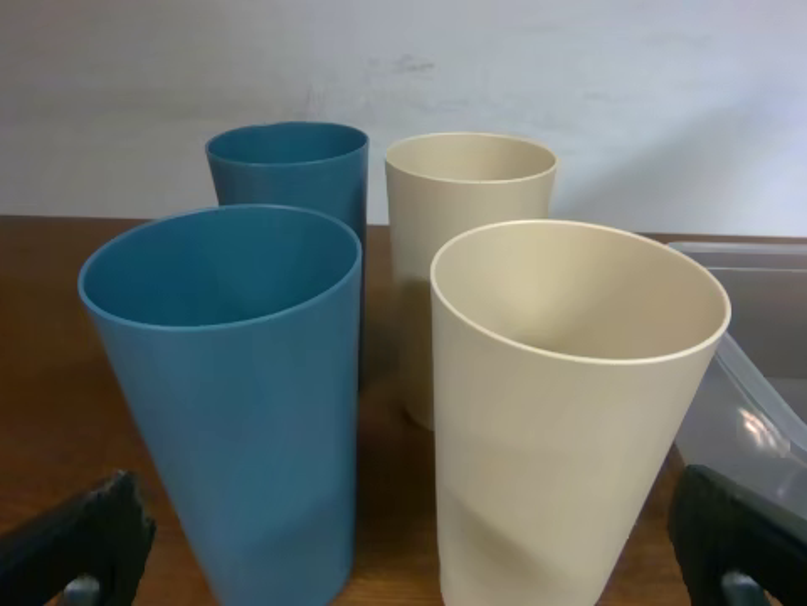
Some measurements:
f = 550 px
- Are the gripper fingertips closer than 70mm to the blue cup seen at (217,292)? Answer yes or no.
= no
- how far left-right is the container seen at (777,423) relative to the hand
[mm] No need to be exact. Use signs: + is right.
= +150
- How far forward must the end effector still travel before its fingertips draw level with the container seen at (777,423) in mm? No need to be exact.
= 108
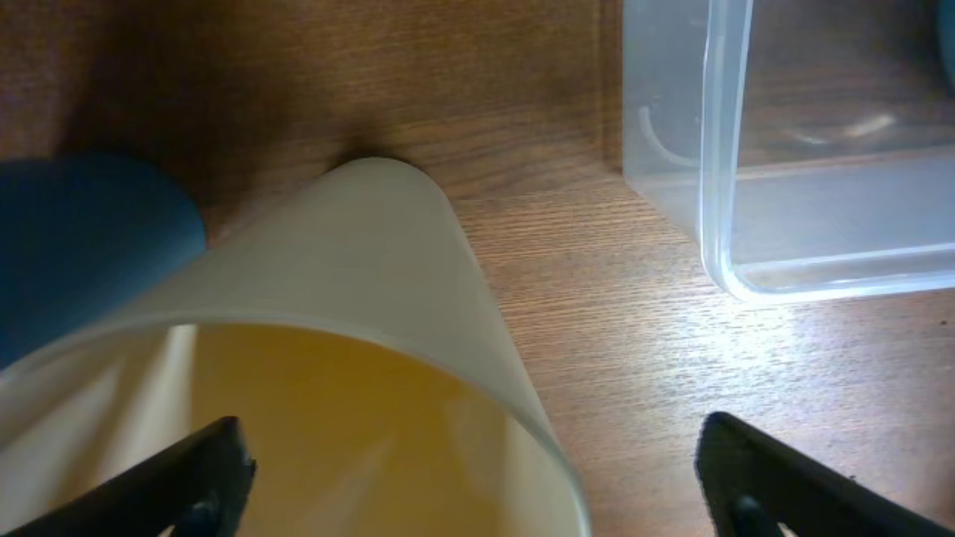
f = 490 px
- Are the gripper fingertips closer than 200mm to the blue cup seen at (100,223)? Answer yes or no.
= yes
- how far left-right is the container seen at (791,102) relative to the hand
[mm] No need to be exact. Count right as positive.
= +141
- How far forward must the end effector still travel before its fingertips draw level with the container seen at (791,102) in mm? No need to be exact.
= 157
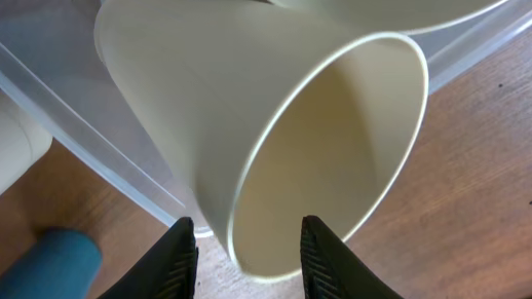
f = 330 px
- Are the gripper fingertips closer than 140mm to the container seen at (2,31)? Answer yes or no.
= no
